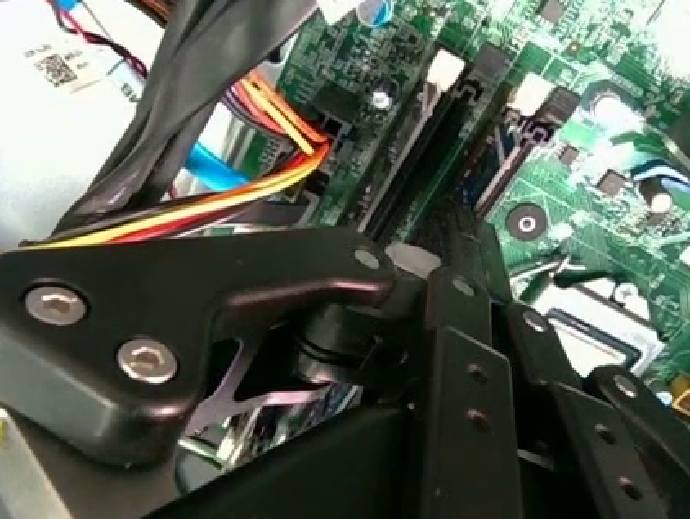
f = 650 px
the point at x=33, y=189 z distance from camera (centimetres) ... 22.2
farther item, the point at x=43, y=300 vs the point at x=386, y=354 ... point at x=386, y=354
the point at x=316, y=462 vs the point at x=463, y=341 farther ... point at x=463, y=341
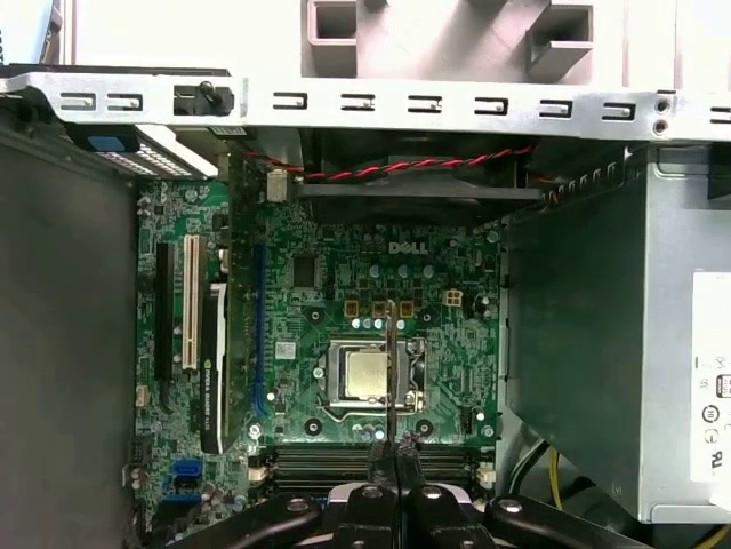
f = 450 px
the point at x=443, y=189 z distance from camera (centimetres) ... 16.2
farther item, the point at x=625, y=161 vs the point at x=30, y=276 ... point at x=30, y=276
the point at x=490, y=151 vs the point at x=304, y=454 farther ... point at x=304, y=454
